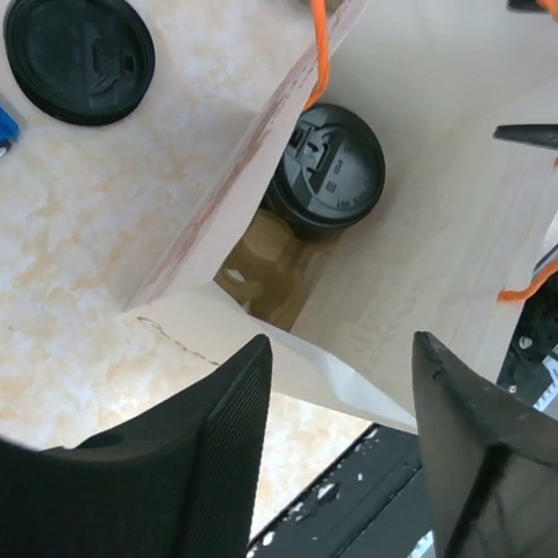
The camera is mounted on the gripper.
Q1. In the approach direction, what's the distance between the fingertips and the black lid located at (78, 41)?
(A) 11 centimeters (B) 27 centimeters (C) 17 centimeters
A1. B

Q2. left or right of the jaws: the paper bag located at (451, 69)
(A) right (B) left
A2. A

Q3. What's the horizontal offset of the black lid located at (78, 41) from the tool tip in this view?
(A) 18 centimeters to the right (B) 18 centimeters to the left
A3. B

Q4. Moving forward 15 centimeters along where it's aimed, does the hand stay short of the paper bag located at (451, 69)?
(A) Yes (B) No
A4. A

